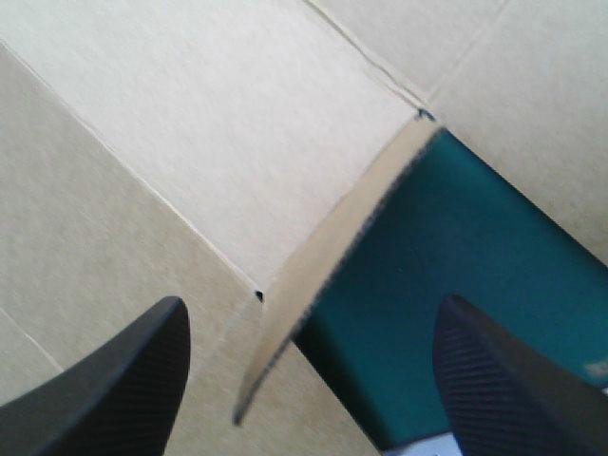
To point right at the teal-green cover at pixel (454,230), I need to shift 5.4 centimeters to the right and 0.3 centimeters up.
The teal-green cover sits 17.4 centimeters from the camera.
